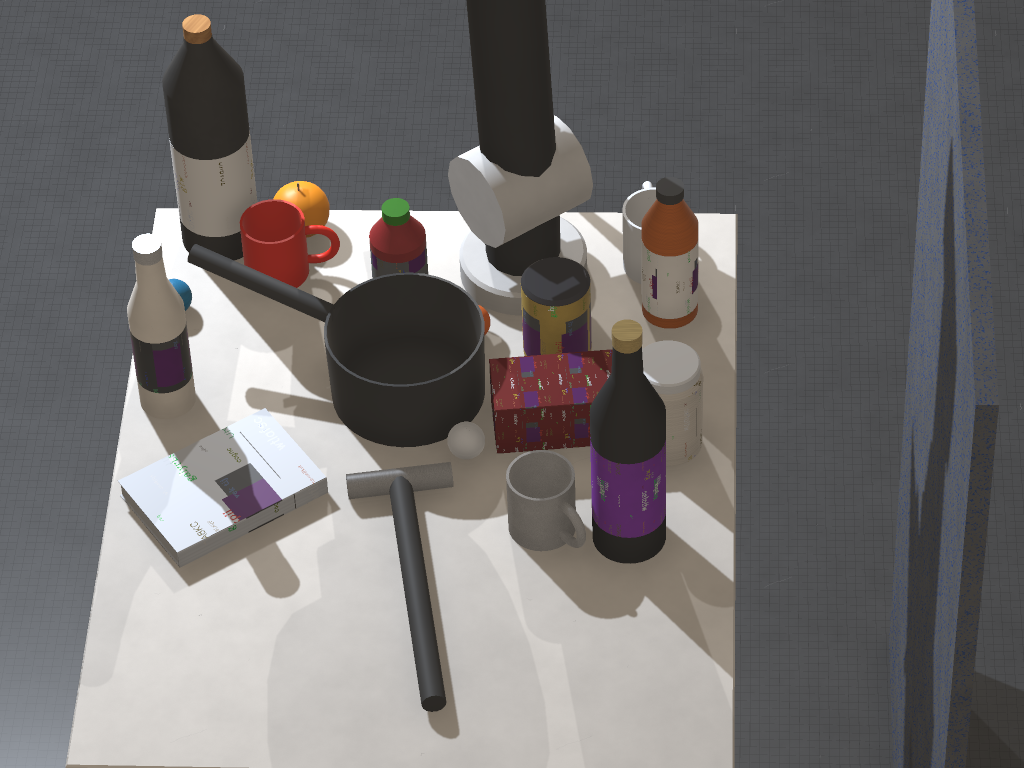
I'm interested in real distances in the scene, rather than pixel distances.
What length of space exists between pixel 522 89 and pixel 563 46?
65.32 inches

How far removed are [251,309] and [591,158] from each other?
4.427 feet

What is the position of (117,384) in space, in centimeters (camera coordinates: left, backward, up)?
(53.6, -508.6, -0.1)

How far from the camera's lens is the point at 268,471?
3907 mm

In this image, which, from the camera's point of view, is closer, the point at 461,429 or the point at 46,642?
the point at 461,429

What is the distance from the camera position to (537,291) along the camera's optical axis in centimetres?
395.7

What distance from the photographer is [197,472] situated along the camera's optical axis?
12.824ft

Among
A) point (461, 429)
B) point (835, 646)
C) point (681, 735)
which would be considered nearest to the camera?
point (681, 735)

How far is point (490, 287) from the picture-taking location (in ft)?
13.358

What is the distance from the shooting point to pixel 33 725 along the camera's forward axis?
15.342 ft

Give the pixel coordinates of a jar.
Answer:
[678,396]

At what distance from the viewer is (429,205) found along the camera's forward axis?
531.5 centimetres

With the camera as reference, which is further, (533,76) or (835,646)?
(835,646)

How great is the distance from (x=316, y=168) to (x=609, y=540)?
5.486 ft

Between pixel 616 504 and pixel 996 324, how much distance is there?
146.9cm

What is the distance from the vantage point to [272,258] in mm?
4085

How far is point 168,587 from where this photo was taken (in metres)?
3.830

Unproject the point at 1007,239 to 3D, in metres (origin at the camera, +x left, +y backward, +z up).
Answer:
(-0.693, -5.232, 0.202)
